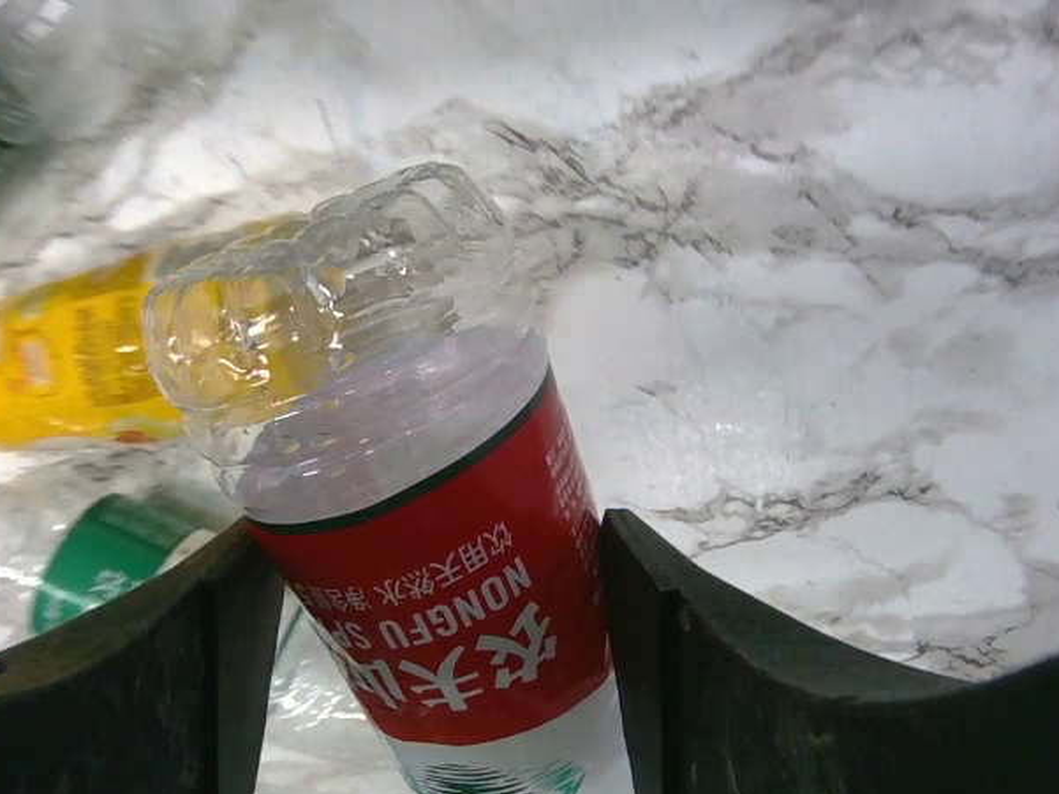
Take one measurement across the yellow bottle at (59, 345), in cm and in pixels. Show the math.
Real span ≈ 5.5 cm
Edges: (40, 286), (91, 441)
Span in pixels = √((91 − 40)² + (441 − 286)²) = 163 px
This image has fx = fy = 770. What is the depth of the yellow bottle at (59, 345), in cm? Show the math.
Depth = focal length × real span ÷ span in pixels = 770 × 5.5 ÷ 163 = 26.0 cm
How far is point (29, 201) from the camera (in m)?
0.304
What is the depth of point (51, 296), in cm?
25.1
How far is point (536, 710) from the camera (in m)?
0.126
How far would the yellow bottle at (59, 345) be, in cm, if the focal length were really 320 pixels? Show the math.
Depth = focal length × real span ÷ span in pixels = 320 × 5.5 ÷ 163 = 10.8 cm
